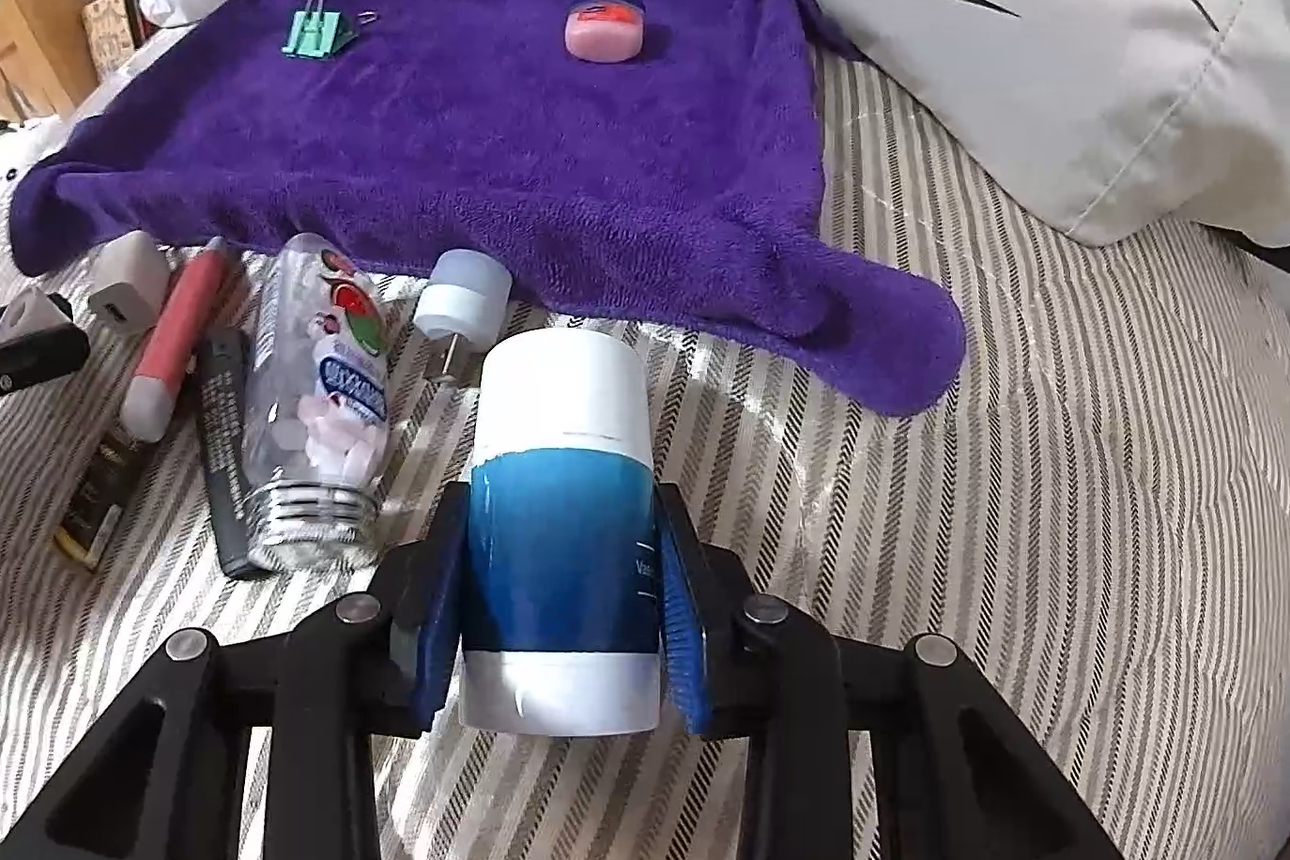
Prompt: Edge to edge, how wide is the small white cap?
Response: 22mm.

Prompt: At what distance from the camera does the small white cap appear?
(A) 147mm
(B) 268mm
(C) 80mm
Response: A

